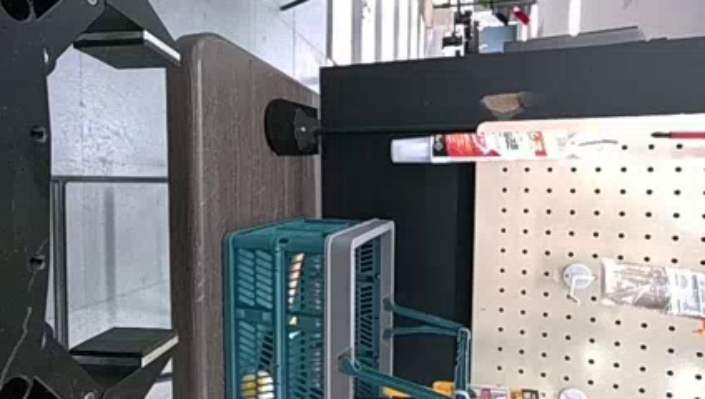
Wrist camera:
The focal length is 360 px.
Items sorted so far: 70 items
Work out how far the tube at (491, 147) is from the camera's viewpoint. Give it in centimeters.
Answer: about 44.3 cm
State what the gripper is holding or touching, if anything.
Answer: Nothing that can be seen
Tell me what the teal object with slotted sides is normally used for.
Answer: It is a basket, used for holding and carrying things.
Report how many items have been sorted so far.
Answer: 70 items
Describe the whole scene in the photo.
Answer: The view is turned on its side and shows a brown wood-look tabletop with a teal and grey plastic basket on it. Next to it are a black panel and a beige pegboard with a few items on it, including a red and white tube with a pale cap. Black gripper parts show along the left edge, with a pale floor behind them.
